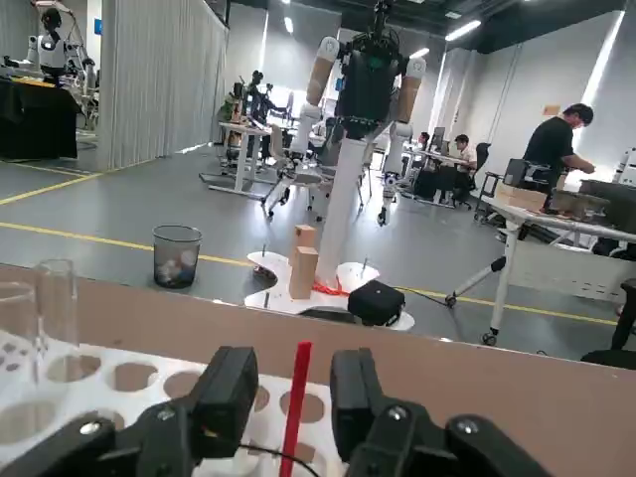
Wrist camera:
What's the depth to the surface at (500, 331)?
About 2.28 metres.

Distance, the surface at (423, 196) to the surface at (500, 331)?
About 4.43 metres.

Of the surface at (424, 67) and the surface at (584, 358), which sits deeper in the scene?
The surface at (424, 67).

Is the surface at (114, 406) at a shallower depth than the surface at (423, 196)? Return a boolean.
True

